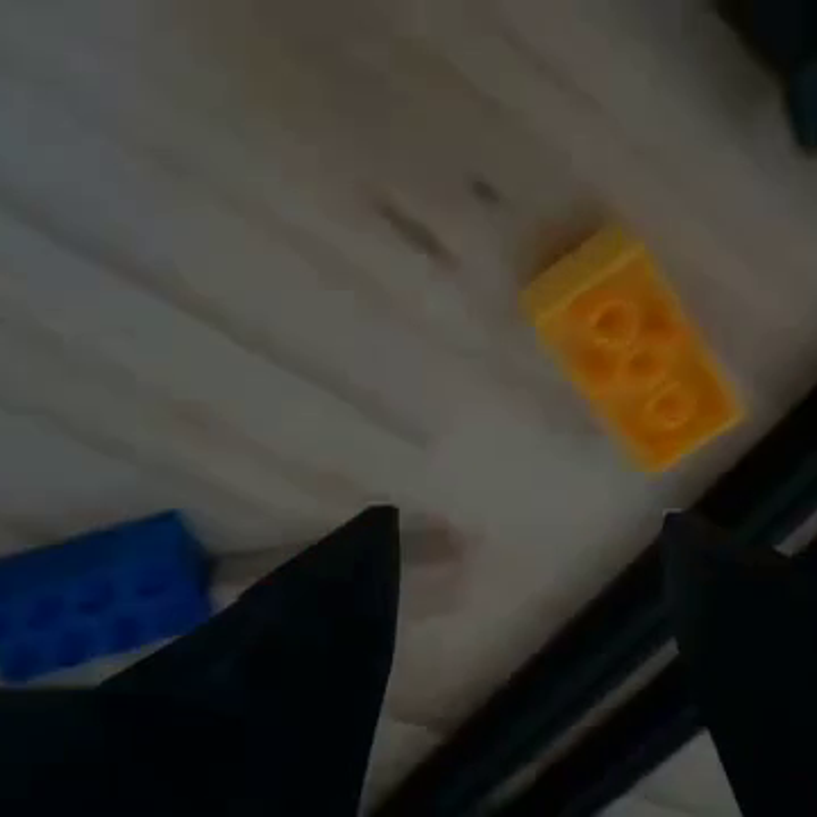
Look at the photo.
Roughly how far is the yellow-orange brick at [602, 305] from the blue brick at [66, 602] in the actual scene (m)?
0.171 metres or so.

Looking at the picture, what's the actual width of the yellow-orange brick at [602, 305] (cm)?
Around 3.2 centimetres across.

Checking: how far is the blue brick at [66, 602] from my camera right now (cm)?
I'd say 21.0 centimetres.

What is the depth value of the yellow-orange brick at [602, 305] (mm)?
Around 185 millimetres.

